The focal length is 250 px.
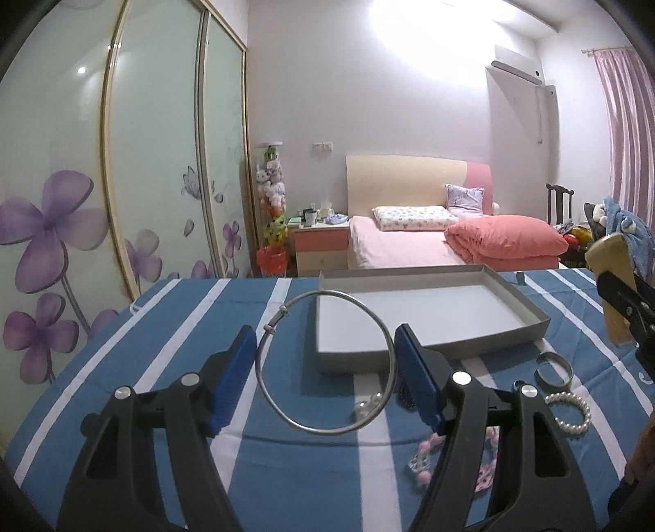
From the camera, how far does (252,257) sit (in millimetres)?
2217

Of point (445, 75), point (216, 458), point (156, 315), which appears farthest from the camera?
point (445, 75)

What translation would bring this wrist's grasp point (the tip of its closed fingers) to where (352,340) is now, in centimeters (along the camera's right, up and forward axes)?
(3.2, -5.8, 17.6)

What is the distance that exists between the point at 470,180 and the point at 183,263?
241.5 centimetres

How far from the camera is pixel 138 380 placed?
22.4cm

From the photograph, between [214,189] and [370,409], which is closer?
[370,409]

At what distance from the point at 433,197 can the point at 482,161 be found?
0.724 meters

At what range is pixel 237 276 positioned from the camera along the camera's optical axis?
1848mm

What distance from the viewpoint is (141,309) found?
0.378m

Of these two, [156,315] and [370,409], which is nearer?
[370,409]

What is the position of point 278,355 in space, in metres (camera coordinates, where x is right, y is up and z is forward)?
(-0.059, -0.107, 0.286)

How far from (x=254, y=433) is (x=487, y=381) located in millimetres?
245

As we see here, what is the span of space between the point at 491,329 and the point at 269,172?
197.6 centimetres

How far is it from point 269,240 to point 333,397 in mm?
2011

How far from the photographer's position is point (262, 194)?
2.010 m

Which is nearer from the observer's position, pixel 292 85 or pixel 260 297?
pixel 260 297

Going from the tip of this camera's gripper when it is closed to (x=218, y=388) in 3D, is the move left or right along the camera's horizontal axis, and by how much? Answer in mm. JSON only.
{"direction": "left", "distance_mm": 35}

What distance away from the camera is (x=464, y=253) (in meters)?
1.304

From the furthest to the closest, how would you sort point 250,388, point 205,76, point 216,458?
1. point 205,76
2. point 250,388
3. point 216,458

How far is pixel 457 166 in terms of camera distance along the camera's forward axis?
1991 mm

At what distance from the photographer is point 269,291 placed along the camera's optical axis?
43.8cm

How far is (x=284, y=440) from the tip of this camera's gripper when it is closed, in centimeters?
13.2

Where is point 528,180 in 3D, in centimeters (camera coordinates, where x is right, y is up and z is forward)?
(226.7, 97.2, 202.6)

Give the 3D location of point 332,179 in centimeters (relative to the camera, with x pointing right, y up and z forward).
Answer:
(4.9, 77.1, 214.8)

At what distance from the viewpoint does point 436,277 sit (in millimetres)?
427

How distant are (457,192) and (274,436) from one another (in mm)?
2318

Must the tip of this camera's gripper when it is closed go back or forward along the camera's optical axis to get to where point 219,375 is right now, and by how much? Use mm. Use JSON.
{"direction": "back", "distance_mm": 56}
